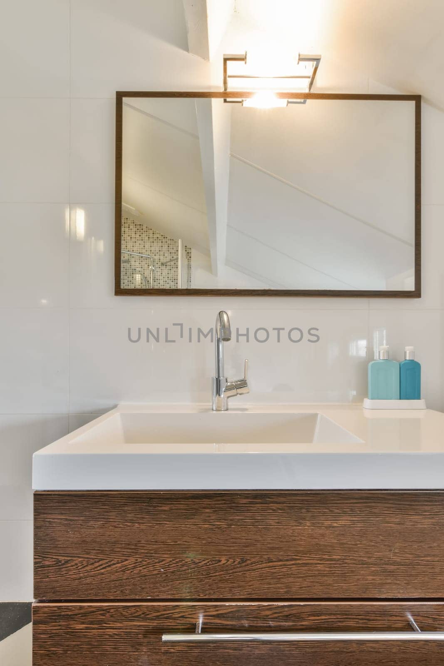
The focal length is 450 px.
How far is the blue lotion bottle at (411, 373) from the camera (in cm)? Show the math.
Opposite edges: (410, 346), (409, 400)
Physical span ≈ 15.4 cm
Span in the image = √((410 − 409)² + (400 − 346)²) = 54 px
Distance from the camera = focal length × physical span / span in the image = 450 × 15.4 / 54 = 128.3 cm
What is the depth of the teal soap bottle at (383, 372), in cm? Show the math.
Opposite edges: (383, 345), (383, 400)
Physical span ≈ 15.6 cm
Span in the image = 400 − 345 = 55 px
Distance from the camera = focal length × physical span / span in the image = 450 × 15.6 / 55 = 127.6 cm
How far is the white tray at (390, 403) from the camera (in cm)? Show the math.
Opposite edges: (362, 404), (426, 405)
Physical span ≈ 17.9 cm
Span in the image = √((426 − 362)² + (405 − 404)²) = 64 px
Distance from the camera = focal length × physical span / span in the image = 450 × 17.9 / 64 = 125.9 cm
